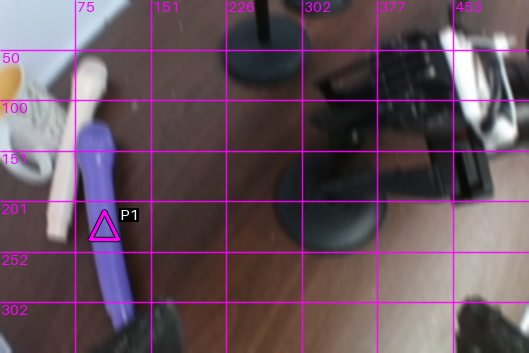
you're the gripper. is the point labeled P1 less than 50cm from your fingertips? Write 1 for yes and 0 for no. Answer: 1
